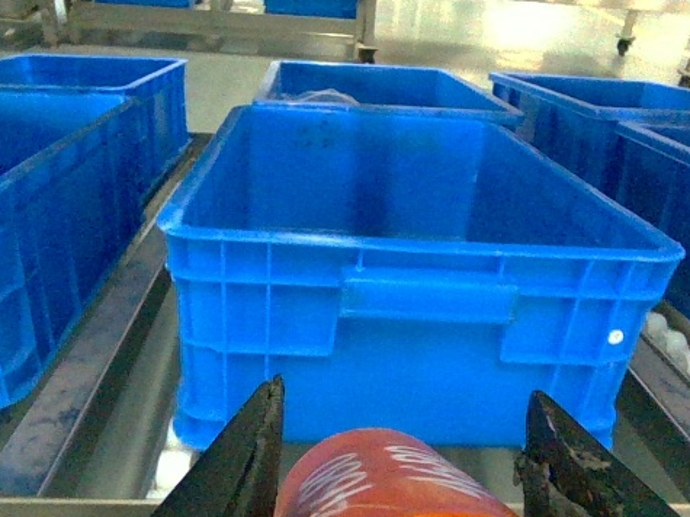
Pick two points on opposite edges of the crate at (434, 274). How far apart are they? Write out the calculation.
True span ≈ 30.3 cm
Edges: (172, 277), (672, 272)
Span in pixels = √((672 − 172)² + (277 − 272)²) = 500 px
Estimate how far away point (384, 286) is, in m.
0.342
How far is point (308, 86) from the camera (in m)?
1.115
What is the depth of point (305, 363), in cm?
37.9
